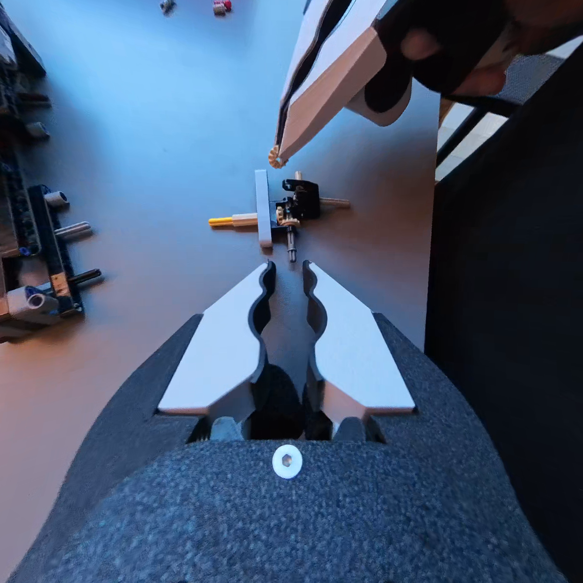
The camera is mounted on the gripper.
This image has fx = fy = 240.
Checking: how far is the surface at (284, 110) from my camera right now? ~130 millimeters
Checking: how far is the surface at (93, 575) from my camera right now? ~37 millimeters
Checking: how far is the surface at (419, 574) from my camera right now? ~37 millimeters
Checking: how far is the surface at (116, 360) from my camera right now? ~134 millimeters
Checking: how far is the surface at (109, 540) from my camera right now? ~40 millimeters
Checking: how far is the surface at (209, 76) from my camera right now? ~192 millimeters
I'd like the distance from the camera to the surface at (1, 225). ~126 millimeters
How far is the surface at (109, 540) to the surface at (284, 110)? ~166 millimeters
